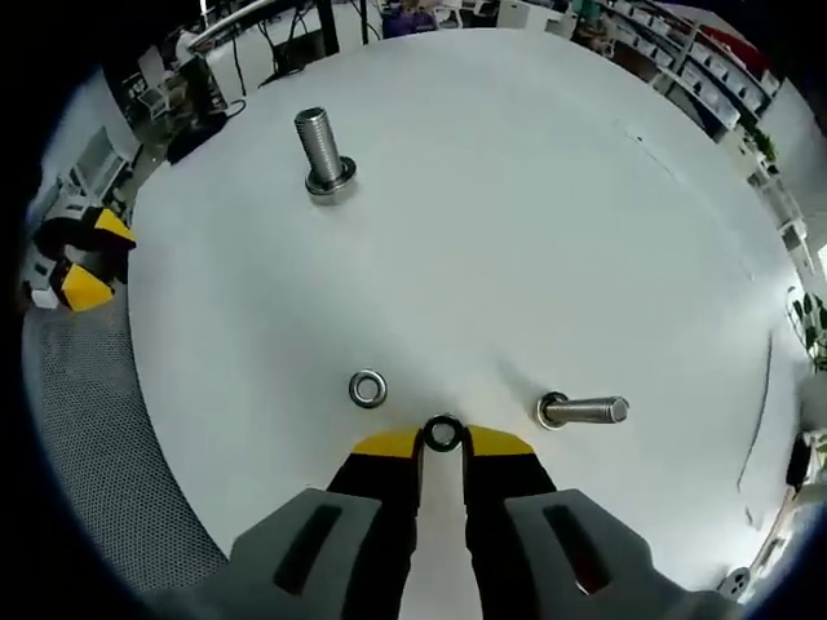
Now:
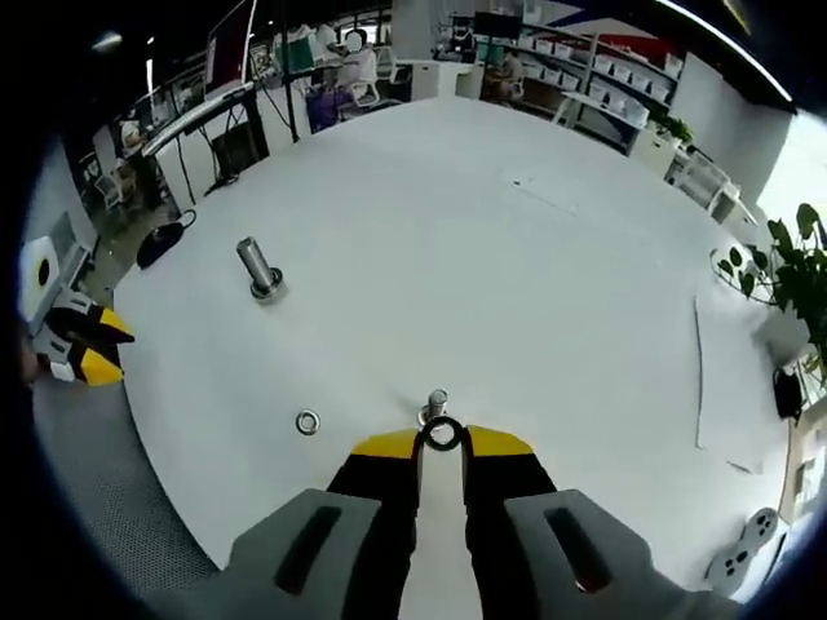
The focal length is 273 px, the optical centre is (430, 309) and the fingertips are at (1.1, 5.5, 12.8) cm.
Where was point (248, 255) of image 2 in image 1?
[312, 130]
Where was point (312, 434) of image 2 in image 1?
[372, 407]
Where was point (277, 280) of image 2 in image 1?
[346, 174]
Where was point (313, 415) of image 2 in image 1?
[378, 379]
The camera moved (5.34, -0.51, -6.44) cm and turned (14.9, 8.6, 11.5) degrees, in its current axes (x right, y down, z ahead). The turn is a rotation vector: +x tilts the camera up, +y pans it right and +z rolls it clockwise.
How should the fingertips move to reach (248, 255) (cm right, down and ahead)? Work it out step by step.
Same point in image 1: (312, 130)
Lens distortion: too large to triangulate
Depth: about 19.1 cm
Right of the camera: about -15.4 cm
Down from the camera: about -4.6 cm
Offset = (right, down, depth) - fingertips = (-15.4, -4.6, 19.1) - (1.1, 5.5, 12.8) = (-16.5, -10.1, 6.3) cm
Is that point where the fingertips would close? no
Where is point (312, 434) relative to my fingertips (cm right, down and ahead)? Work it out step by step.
Same point in image 1: (372, 407)
Lens distortion: too large to triangulate
Depth: about 17.2 cm
Right of the camera: about -8.7 cm
Down from the camera: about 9.2 cm
Offset = (right, down, depth) - fingertips = (-8.7, 9.2, 17.2) - (1.1, 5.5, 12.8) = (-9.8, 3.7, 4.4) cm
Is that point where the fingertips would close? no
